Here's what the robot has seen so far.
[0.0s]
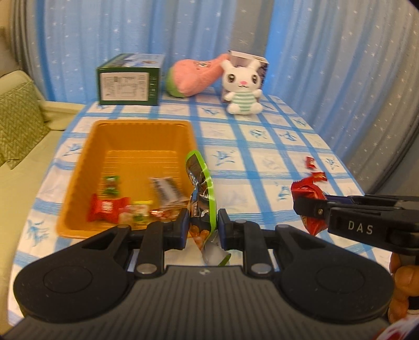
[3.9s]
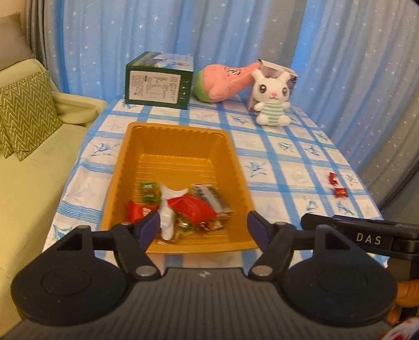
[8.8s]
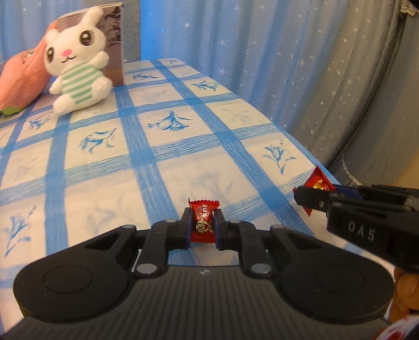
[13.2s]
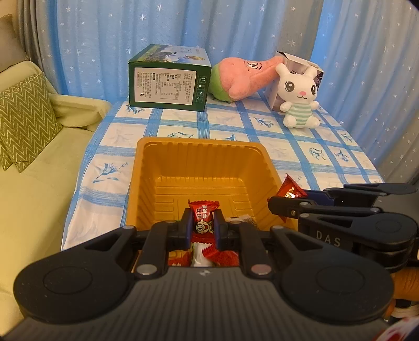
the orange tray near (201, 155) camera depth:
32.4 centimeters
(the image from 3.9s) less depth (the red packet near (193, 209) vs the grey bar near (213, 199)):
The red packet
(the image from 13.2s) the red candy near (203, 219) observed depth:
14.6 centimeters
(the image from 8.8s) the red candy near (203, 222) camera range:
14.2 centimeters
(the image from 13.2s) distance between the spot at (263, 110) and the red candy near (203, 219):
51.7 centimeters
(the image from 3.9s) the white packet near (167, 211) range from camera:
29.8 centimeters
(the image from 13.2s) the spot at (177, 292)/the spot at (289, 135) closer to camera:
The spot at (177, 292)
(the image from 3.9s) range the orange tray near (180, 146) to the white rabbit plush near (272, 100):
35.0 centimeters
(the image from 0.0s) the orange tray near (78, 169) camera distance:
27.0 centimeters
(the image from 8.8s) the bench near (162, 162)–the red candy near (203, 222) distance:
11.1 centimeters
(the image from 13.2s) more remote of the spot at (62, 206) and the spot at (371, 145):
The spot at (371, 145)
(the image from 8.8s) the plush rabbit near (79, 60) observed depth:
23.7 centimeters
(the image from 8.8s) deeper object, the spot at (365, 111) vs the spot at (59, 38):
The spot at (365, 111)
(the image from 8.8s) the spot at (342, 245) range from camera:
17.2 centimeters
